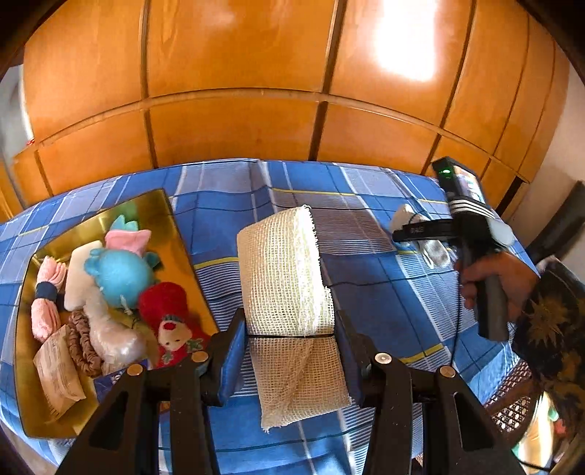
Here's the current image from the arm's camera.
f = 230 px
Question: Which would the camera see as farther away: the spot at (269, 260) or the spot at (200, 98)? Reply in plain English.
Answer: I'd go with the spot at (200, 98).

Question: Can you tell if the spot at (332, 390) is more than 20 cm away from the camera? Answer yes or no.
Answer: no

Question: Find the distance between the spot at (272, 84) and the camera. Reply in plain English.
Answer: I'd estimate 36.2 cm.

